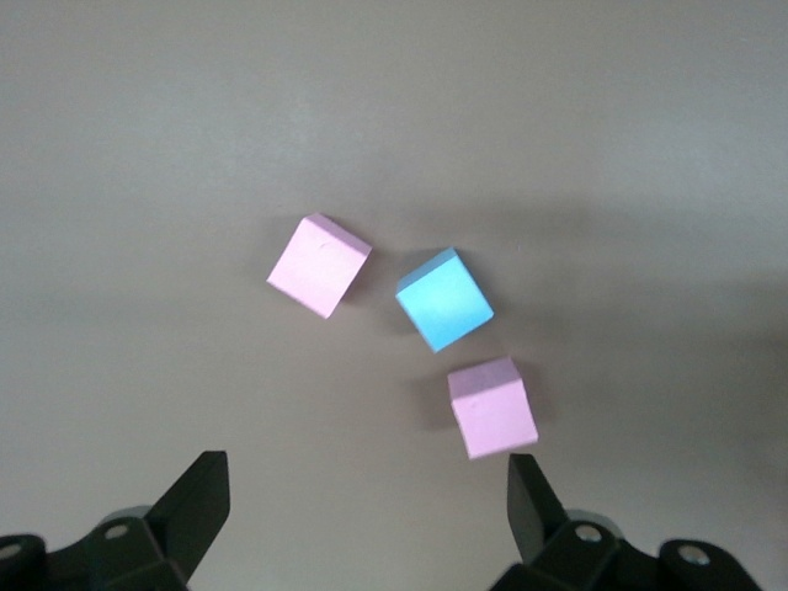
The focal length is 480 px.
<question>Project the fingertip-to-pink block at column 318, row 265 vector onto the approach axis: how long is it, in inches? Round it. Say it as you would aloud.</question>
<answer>nine inches</answer>
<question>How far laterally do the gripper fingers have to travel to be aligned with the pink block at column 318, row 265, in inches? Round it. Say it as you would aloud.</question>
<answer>left two inches</answer>
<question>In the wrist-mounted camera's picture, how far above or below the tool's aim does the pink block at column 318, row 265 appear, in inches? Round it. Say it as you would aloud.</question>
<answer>up three inches</answer>
